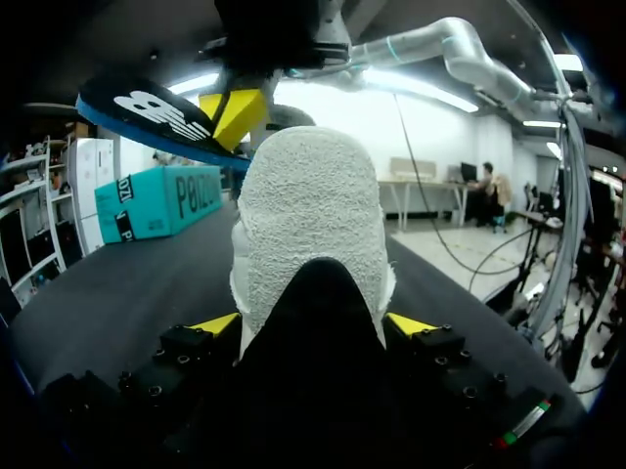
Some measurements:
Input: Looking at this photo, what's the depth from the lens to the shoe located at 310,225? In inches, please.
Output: Maybe 3.3 inches.
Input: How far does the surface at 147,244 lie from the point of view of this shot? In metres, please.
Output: 0.336 metres from the camera.
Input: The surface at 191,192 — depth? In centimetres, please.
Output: 47.6 centimetres or so.
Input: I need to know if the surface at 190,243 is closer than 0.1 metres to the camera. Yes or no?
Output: No
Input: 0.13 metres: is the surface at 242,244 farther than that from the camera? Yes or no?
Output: No
